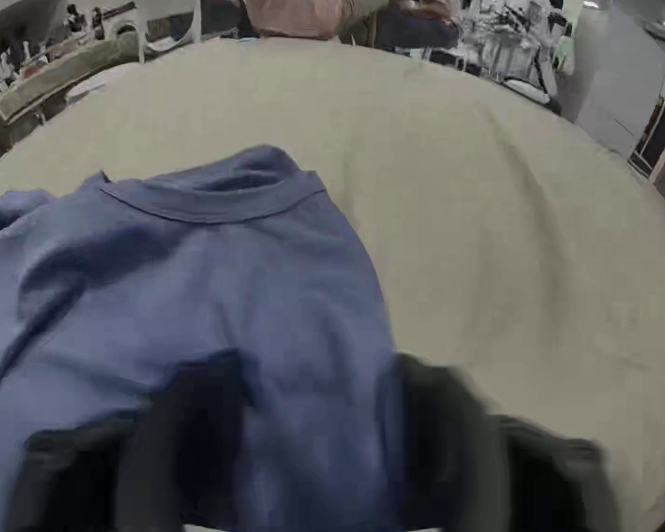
Query: Is distance camera to the point at column 230, row 124 smaller than 50 cm? Yes or no?
Result: yes
Query: Distance between the point at column 352, row 107 and the point at column 503, row 234 please
Answer in cm.
Result: 21 cm
Query: How far is the point at column 503, row 234 from where the picture was taken? Answer in cm.
Result: 17 cm
Query: Length of the straight line joining the point at column 443, row 319 and the point at column 230, row 124? Answer in cm.
Result: 25 cm
Query: Please determine whether the point at column 181, row 151 is closer to the camera than the point at column 387, row 220. Yes or no?
Result: no
Query: In this picture, how far from the camera is the point at column 443, row 319? Answer in cm.
Result: 13 cm
